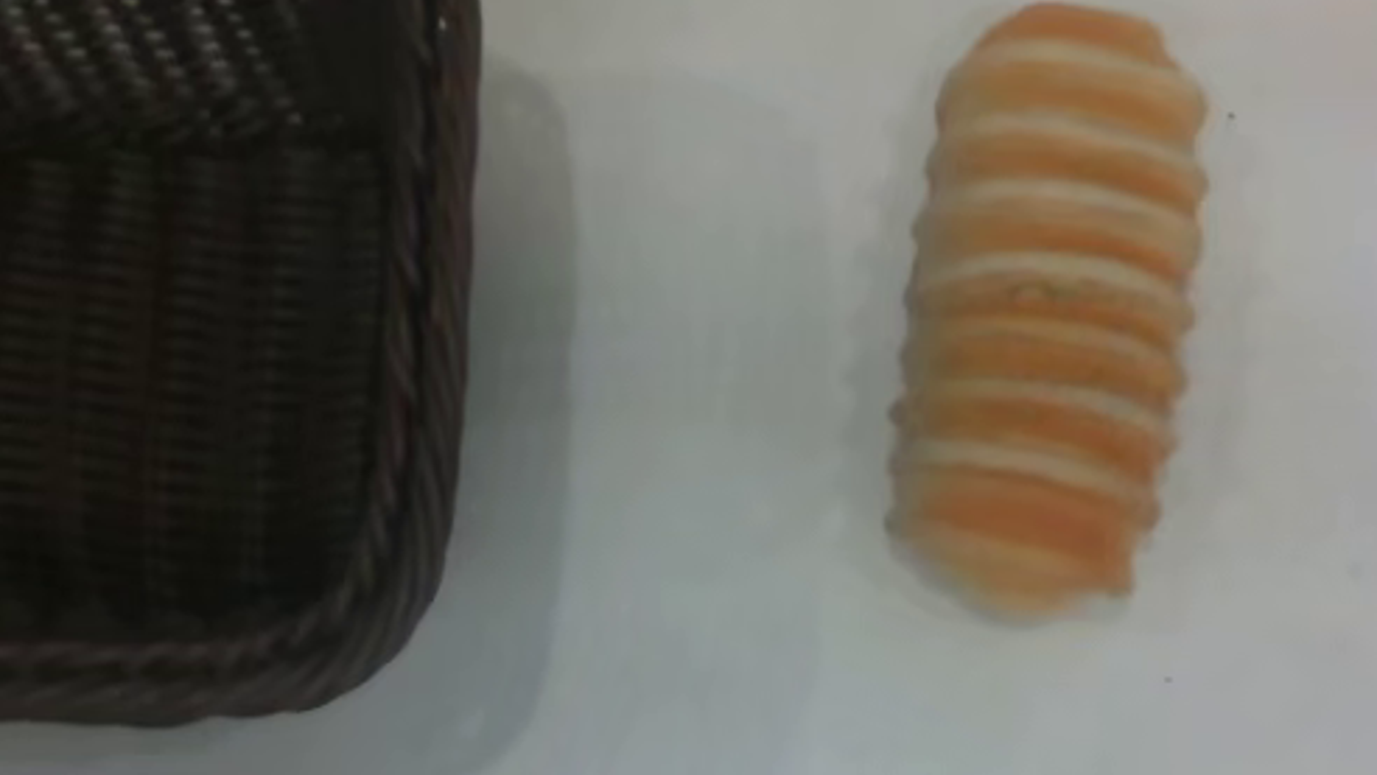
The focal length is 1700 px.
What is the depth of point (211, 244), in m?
0.43
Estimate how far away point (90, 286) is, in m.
0.43
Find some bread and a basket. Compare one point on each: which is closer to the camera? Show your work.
Bread: pixel (1056, 230), depth ≈ 37.6 cm
Basket: pixel (116, 155), depth ≈ 44.2 cm
Compare the depths: 37.6 < 44.2
Answer: bread
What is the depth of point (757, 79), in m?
0.45
